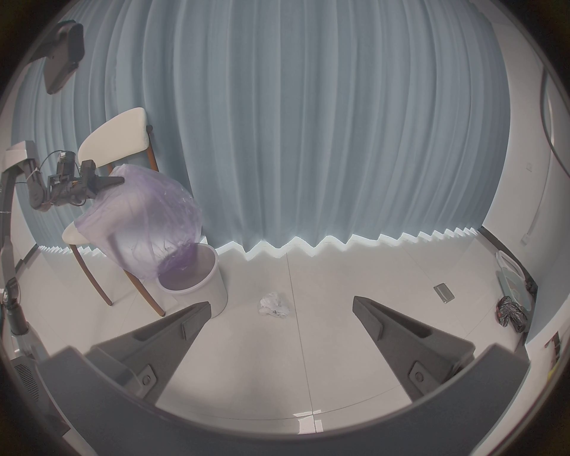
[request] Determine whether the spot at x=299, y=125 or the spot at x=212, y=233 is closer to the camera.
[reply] The spot at x=299, y=125 is closer.
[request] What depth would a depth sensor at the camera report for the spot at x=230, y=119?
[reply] Around 458 millimetres.
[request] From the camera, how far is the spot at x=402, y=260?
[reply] I'd estimate 748 millimetres.
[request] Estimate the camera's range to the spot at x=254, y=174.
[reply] 660 millimetres from the camera.
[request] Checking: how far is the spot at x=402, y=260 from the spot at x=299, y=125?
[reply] approx 888 millimetres
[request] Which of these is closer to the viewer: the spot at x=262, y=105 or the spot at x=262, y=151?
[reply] the spot at x=262, y=105
